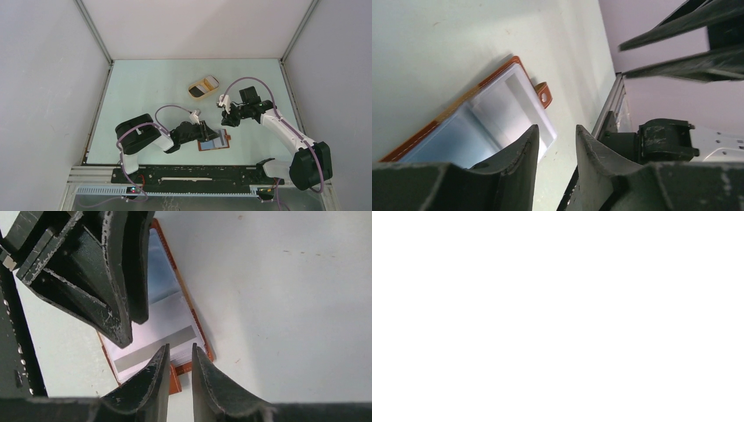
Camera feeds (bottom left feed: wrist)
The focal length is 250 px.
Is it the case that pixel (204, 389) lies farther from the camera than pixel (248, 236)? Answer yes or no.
no

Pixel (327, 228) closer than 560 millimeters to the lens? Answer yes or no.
yes

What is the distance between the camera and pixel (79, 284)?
165 millimeters

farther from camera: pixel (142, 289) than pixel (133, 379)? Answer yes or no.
yes

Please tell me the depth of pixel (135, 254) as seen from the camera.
189 millimeters

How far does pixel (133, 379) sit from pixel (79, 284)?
99 millimeters

